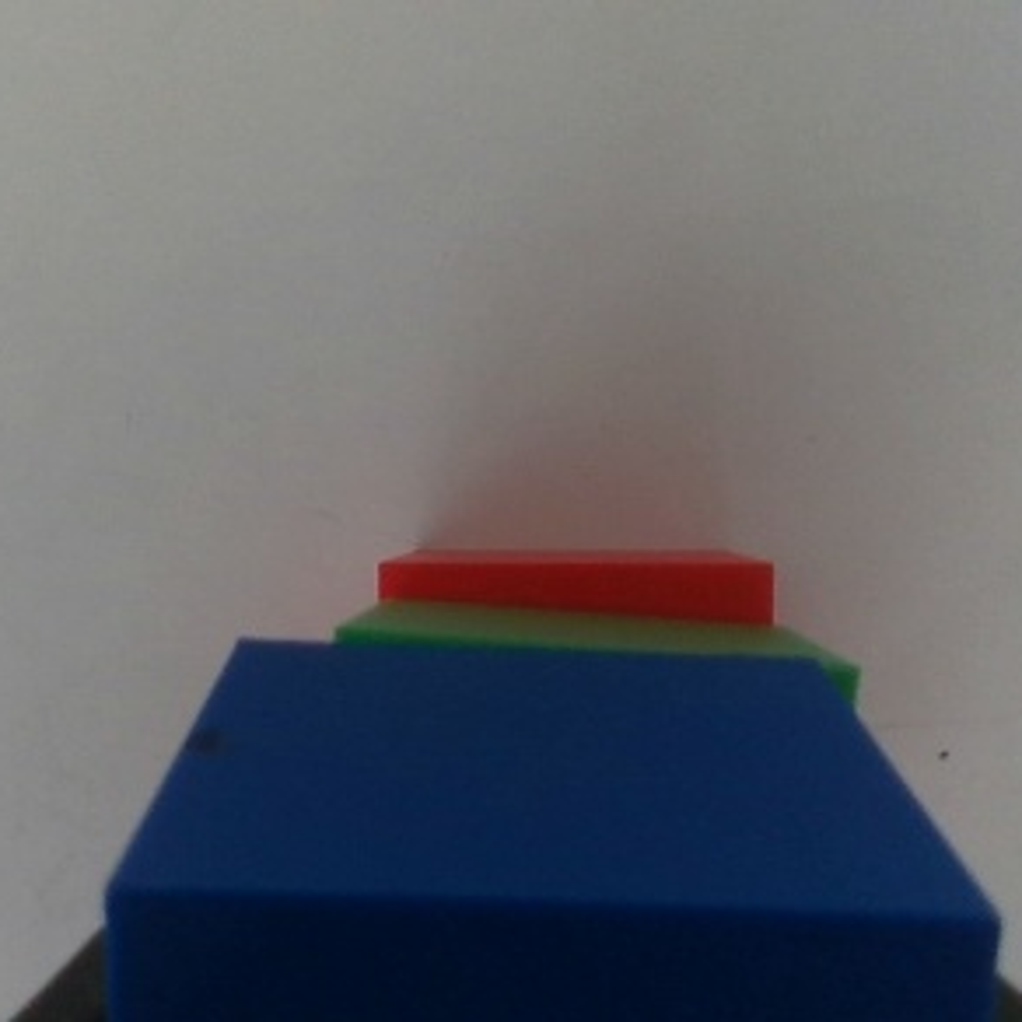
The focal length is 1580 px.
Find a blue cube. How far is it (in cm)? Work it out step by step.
Location: (544, 918)
Edge pixels: (106, 936), (999, 936)
Span in the image = 999 − 106 = 893 px
True span ≈ 5.5 cm
Depth = focal length × true span / span in the image = 1580 × 5.5 / 893 = 9.7 cm
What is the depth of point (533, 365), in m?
0.242
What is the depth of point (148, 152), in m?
0.240
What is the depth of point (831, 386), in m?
0.242
